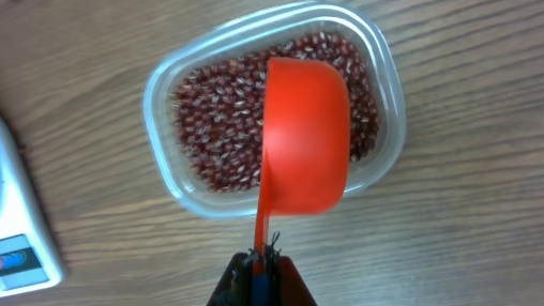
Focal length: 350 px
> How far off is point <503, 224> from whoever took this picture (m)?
It's about 0.263 meters away.
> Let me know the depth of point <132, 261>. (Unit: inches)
Roughly 13.4 inches from the viewpoint.
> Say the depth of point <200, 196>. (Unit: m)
Somewhere near 0.241 meters.
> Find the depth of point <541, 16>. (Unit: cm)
I'd estimate 23.4 centimeters.
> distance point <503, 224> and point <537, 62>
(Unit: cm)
Roughly 12.0 centimeters.
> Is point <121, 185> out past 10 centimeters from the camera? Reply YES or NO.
YES.
